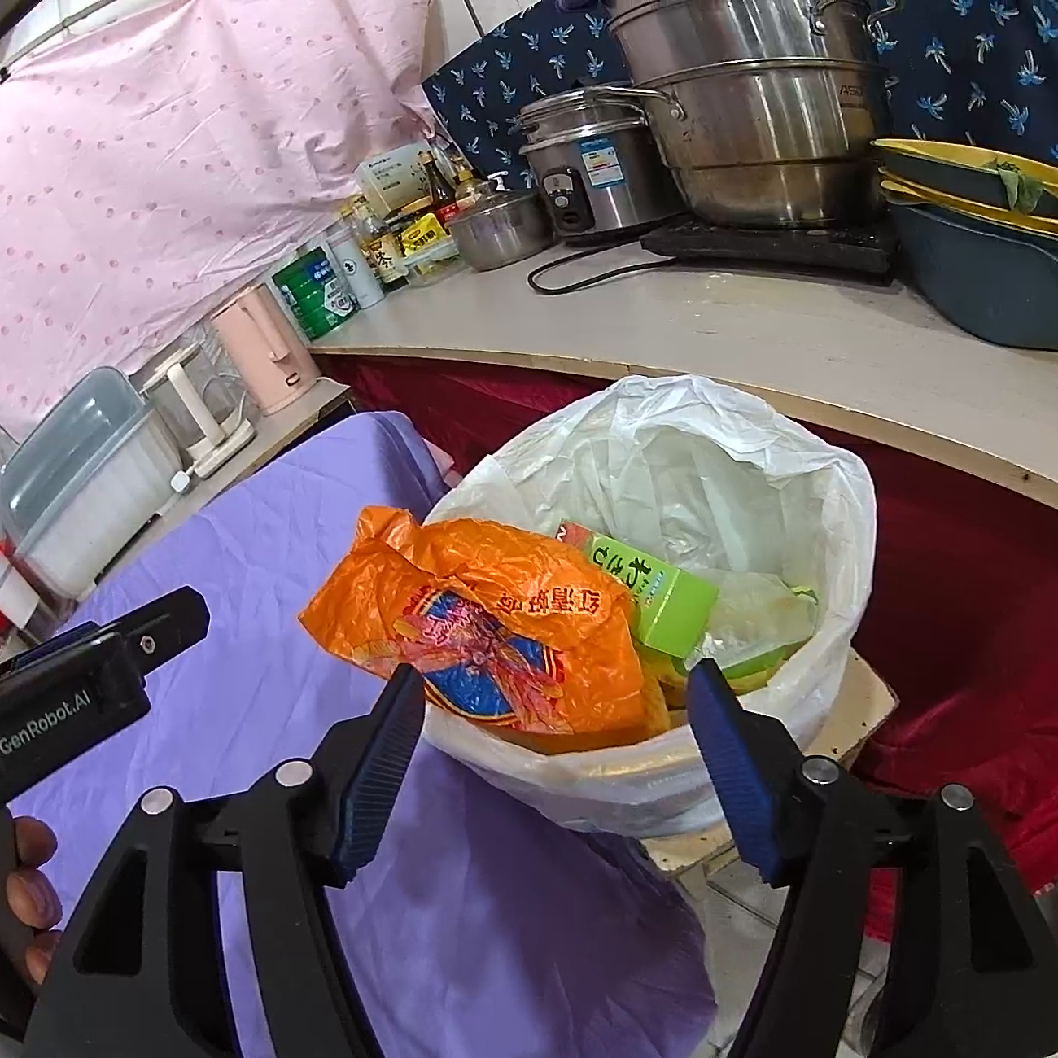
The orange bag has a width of 3.5 inches.
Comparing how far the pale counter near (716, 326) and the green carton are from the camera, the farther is the pale counter.
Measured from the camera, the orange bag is 8.6 inches away.
